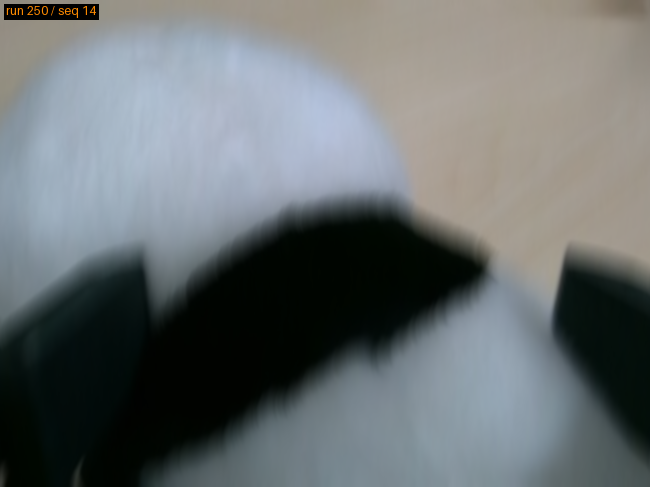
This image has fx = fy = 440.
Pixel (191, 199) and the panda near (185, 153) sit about 0.6 inches from each other.
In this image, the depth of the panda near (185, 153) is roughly 3.6 inches.
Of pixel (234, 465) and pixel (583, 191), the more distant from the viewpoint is pixel (583, 191).
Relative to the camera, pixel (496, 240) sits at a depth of 9.4 inches.
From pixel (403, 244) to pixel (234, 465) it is 1.9 inches.
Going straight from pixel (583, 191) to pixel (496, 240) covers 2.9 inches.
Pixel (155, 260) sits 3.2 inches from the camera.
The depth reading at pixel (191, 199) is 3.2 inches.
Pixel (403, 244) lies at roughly 3.4 inches from the camera.
